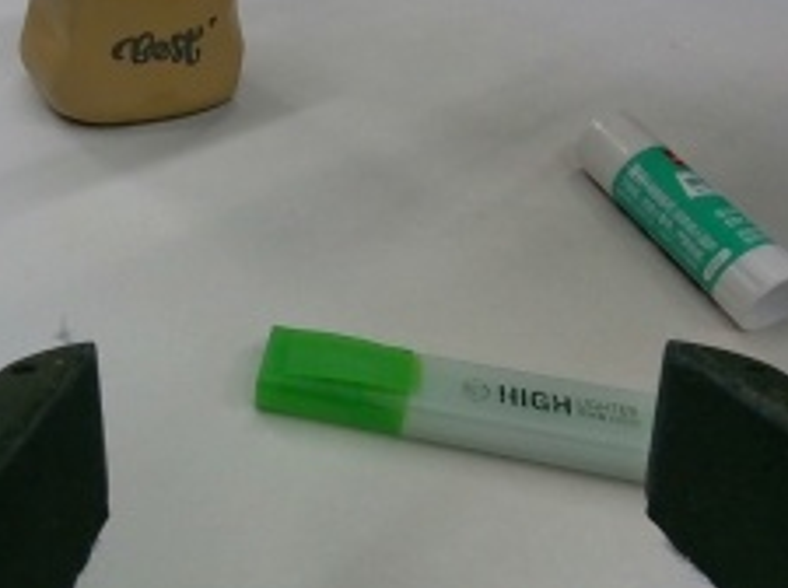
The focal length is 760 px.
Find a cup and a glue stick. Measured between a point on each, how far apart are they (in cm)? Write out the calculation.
Cup: at (134, 12), depth ≈ 25.7 cm
Glue stick: at (695, 218), depth ≈ 25.0 cm
Offset across the image ≈ 20.0 cm
Depth offset = 25.7 - 25.0 = 0.7 cm
Straight-line distance = √(offset across the image² + depth offset²) = √(20.0² + 0.7²) = 20.0 cm
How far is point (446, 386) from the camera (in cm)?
19.7
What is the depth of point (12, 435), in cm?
7.3
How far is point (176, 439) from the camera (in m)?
0.19
